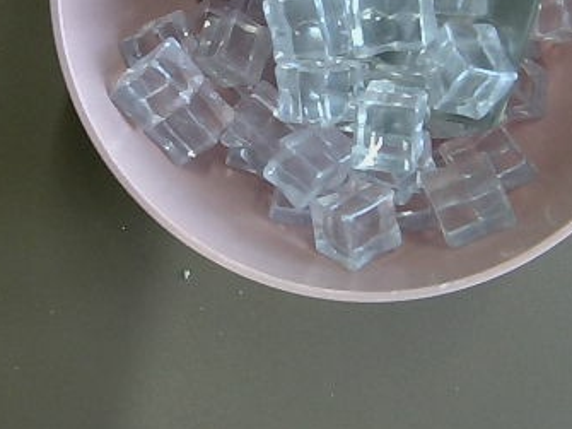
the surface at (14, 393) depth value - 369 mm
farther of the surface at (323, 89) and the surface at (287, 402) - the surface at (287, 402)
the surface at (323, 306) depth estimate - 366 mm
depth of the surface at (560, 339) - 372 mm
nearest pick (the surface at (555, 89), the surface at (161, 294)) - the surface at (555, 89)
